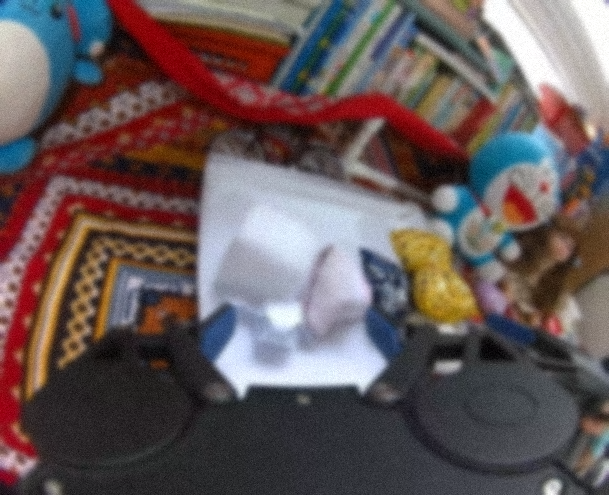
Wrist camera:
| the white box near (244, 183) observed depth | 294 mm |
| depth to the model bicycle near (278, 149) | 343 mm |
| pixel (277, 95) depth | 289 mm |
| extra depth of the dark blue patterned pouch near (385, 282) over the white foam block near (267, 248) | 55 mm |
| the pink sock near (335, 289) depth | 213 mm |
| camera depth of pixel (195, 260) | 223 mm |
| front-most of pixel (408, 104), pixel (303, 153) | pixel (303, 153) |
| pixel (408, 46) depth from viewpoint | 318 mm |
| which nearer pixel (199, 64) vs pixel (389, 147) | pixel (199, 64) |
